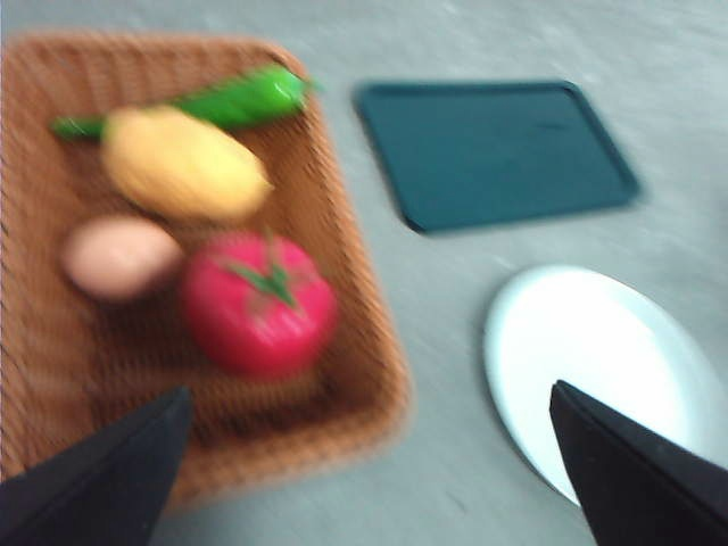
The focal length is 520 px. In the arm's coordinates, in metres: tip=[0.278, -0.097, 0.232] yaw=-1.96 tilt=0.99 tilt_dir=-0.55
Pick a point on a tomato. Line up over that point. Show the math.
Tomato: pixel (259, 303)
Where the gripper would land: (289, 535)
Error right in the picture ≈ -0.032 m
Error up in the picture ≈ 0.095 m
Picture right, in the arm's axes = (cos(yaw), sin(yaw)) = (cos(-1.96), sin(-1.96)) = (-0.379, -0.925)
Picture up, in the arm's axes = (-sin(yaw), cos(yaw)) = (0.925, -0.379)
Move = error right × picture right + error up × picture up = -0.032 × (-0.379, -0.925) + 0.095 × (0.925, -0.379) = (0.100, -0.006) m
Target = tip + move = (0.278, -0.097) + (0.100, -0.006) = (0.378, -0.103) m
Length of the move = √(0.100² + (-0.006)²) = 0.100 m
Already lined up (within 0.02 m)? 0.100 ≥ 0.02, so no
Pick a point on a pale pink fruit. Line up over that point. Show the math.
Pale pink fruit: pixel (117, 257)
Where the gripper would land: (289, 535)
Error right in the picture ≈ -0.114 m
Error up in the picture ≈ 0.130 m
Picture right, in the arm's axes = (cos(yaw), sin(yaw)) = (cos(-1.96), sin(-1.96)) = (-0.379, -0.925)
Picture up, in the arm's axes = (-sin(yaw), cos(yaw)) = (0.925, -0.379)
Move = error right × picture right + error up × picture up = -0.114 × (-0.379, -0.925) + 0.130 × (0.925, -0.379) = (0.163, 0.056) m
Target = tip + move = (0.278, -0.097) + (0.163, 0.056) = (0.441, -0.041) m
Length of the move = √(0.163² + 0.056²) = 0.172 m
Already lined up (within 0.02 m)? 0.172 ≥ 0.02, so no
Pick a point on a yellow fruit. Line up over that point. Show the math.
Yellow fruit: pixel (183, 165)
Where the gripper would land: (289, 535)
Error right in the picture ≈ -0.088 m
Error up in the picture ≈ 0.185 m
Picture right, in the arm's axes = (cos(yaw), sin(yaw)) = (cos(-1.96), sin(-1.96)) = (-0.379, -0.925)
Picture up, in the arm's axes = (-sin(yaw), cos(yaw)) = (0.925, -0.379)
Move = error right × picture right + error up × picture up = -0.088 × (-0.379, -0.925) + 0.185 × (0.925, -0.379) = (0.204, 0.011) m
Target = tip + move = (0.278, -0.097) + (0.204, 0.011) = (0.482, -0.086) m
Length of the move = √(0.204² + 0.011²) = 0.204 m
Already lined up (within 0.02 m)? 0.204 ≥ 0.02, so no
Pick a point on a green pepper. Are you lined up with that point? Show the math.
Green pepper: pixel (233, 101)
Where the gripper would land: (289, 535)
Error right in the picture ≈ -0.069 m
Error up in the picture ≈ 0.256 m
Picture right, in the arm's axes = (cos(yaw), sin(yaw)) = (cos(-1.96), sin(-1.96)) = (-0.379, -0.925)
Picture up, in the arm's axes = (-sin(yaw), cos(yaw)) = (0.925, -0.379)
Move = error right × picture right + error up × picture up = -0.069 × (-0.379, -0.925) + 0.256 × (0.925, -0.379) = (0.263, -0.033) m
Target = tip + move = (0.278, -0.097) + (0.263, -0.033) = (0.541, -0.130) m
Length of the move = √(0.263² + (-0.033)²) = 0.265 m
Lined up (within 0.02 m)? 0.265 ≥ 0.02, so no
